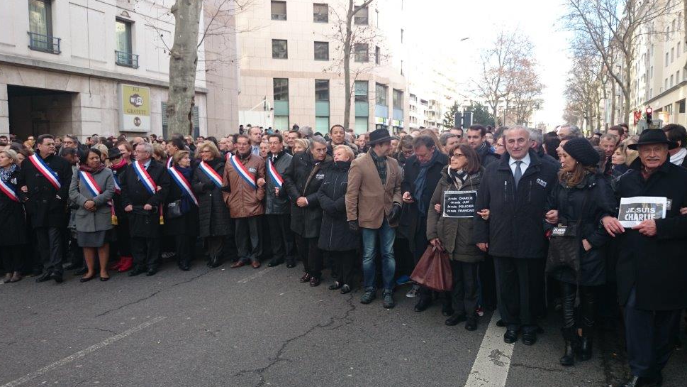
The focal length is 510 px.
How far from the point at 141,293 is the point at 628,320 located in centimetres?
564

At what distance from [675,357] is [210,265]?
20.5 ft

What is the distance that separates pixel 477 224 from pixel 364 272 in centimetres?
180

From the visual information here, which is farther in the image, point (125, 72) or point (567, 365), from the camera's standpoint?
point (125, 72)

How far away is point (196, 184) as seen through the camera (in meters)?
8.08

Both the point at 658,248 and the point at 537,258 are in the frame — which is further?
the point at 537,258

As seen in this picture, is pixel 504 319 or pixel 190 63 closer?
pixel 504 319

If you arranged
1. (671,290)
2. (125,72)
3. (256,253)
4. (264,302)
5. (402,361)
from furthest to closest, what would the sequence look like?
(125,72)
(256,253)
(264,302)
(402,361)
(671,290)

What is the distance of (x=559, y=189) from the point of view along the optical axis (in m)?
4.55

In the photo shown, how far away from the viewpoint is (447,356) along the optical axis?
4599 millimetres

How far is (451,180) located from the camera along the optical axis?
5.42 metres

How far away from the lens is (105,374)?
4.35 meters

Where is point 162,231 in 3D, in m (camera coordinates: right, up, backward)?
(-2.92, -0.60, -8.19)

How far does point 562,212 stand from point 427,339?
1.76m

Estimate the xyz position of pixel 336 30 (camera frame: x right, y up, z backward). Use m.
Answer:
(-0.63, 14.42, -44.94)

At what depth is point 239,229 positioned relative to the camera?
8.21 metres

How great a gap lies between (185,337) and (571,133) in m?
5.84

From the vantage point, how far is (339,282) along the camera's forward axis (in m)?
6.81

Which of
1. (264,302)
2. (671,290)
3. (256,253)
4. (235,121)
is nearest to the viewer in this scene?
(671,290)

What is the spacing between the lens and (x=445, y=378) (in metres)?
4.18

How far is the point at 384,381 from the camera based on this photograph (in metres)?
4.12

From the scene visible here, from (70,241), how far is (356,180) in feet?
16.5

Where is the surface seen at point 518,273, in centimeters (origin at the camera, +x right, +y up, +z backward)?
(168, -76, -489)
